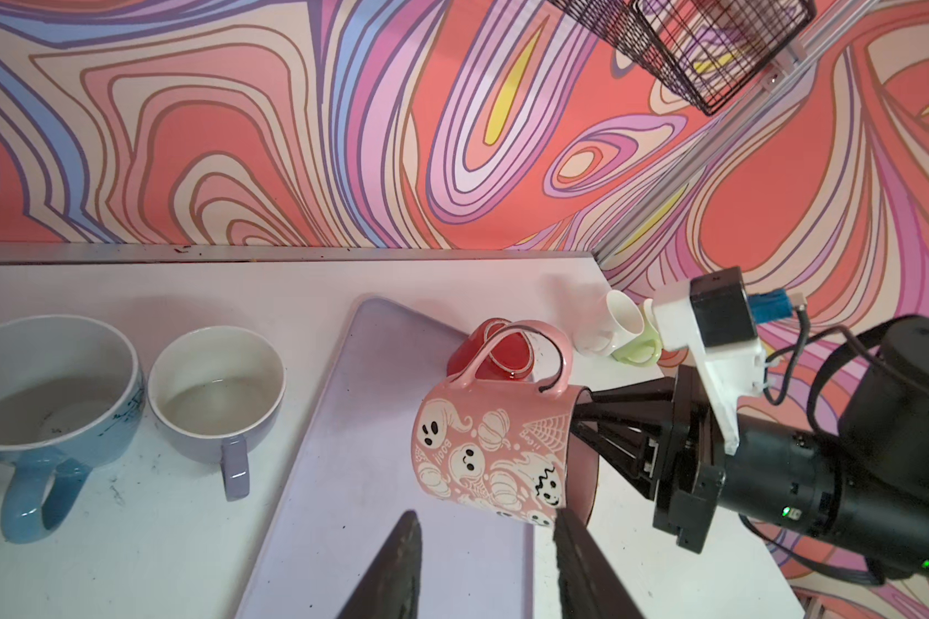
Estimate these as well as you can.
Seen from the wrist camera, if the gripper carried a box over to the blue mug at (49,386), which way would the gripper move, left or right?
Left
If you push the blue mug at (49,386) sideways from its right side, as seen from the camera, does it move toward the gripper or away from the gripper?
Away from the gripper
